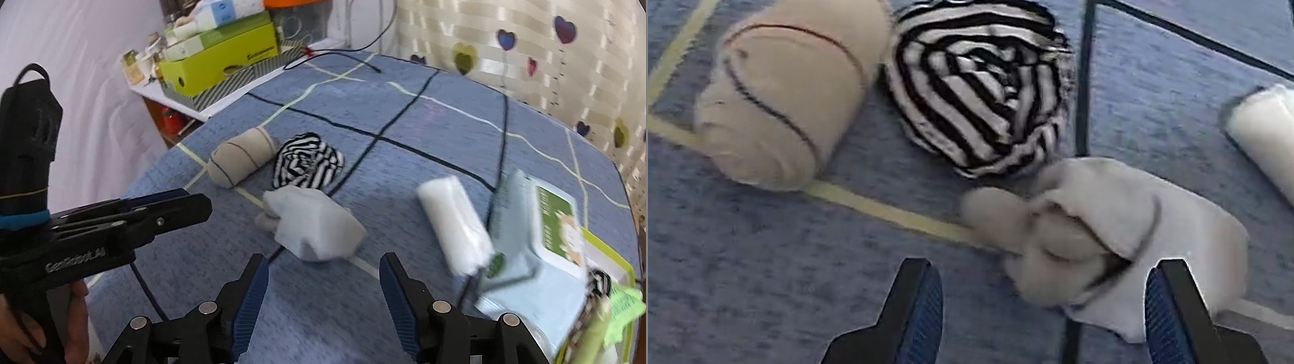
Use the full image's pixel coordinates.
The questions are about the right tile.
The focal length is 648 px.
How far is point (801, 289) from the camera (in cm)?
18.0
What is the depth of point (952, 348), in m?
0.187
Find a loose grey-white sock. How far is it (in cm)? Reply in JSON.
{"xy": [1112, 240], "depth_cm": 18.6}
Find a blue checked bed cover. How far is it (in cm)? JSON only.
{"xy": [728, 356], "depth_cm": 15.7}
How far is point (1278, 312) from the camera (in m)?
0.249
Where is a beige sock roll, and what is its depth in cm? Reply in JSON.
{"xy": [796, 77], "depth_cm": 18.1}
